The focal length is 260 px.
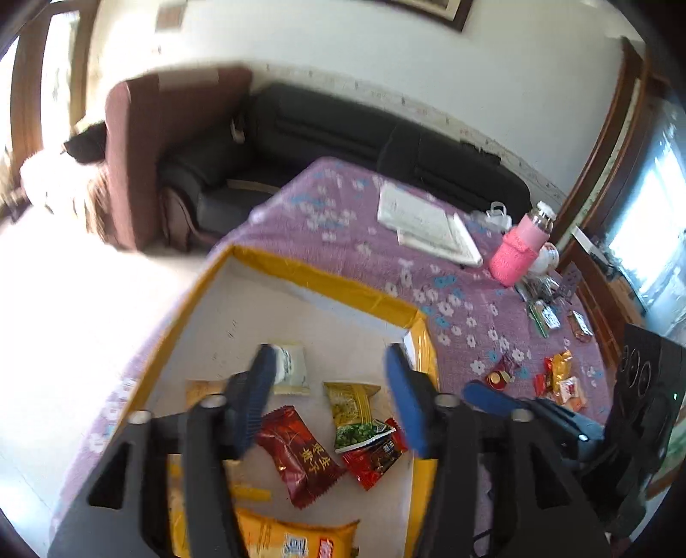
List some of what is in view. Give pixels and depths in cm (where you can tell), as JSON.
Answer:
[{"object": "yellow bag", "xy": [292, 537]}, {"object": "white packet", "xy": [292, 369], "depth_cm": 21.4}]

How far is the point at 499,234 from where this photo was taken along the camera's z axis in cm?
63.8

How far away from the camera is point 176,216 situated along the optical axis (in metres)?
1.130

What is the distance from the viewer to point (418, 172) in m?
1.351

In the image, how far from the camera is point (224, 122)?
4.219 ft

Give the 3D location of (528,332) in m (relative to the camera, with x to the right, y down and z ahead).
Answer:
(0.366, 0.093, 0.380)

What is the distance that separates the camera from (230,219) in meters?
1.065

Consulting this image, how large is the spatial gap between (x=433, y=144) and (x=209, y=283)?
1512mm

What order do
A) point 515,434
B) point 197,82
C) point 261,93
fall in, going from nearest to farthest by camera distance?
point 515,434 < point 197,82 < point 261,93

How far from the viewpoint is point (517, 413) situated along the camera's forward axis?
2.59 inches

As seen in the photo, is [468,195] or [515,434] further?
[468,195]

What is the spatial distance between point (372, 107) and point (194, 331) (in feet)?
5.155

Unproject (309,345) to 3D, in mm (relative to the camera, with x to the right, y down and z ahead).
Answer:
(-20, 63, 254)

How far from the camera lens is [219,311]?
0.237 meters

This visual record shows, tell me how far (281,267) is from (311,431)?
16.2cm

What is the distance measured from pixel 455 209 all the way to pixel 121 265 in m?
1.533

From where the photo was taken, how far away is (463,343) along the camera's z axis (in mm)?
326

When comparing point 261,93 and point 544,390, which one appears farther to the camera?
point 261,93
